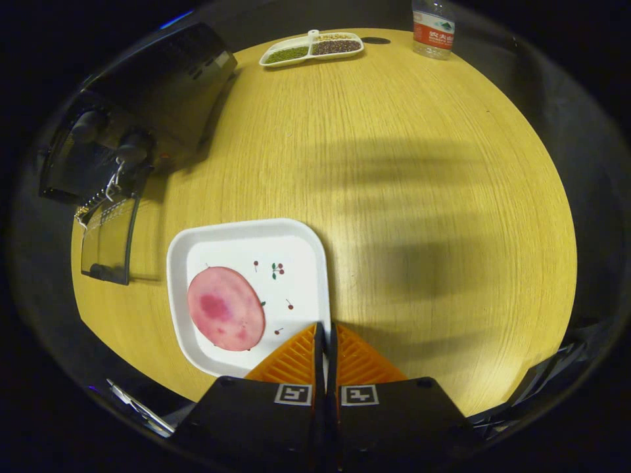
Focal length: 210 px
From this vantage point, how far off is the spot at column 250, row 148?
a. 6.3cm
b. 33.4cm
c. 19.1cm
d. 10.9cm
c
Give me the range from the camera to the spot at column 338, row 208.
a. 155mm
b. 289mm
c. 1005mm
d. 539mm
a
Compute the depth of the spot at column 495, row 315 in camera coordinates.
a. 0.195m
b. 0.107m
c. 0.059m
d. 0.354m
b
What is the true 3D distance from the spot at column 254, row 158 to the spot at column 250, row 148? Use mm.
19mm.
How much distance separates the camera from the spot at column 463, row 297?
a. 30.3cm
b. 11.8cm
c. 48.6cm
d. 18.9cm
b
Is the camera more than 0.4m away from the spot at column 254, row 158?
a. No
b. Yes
a
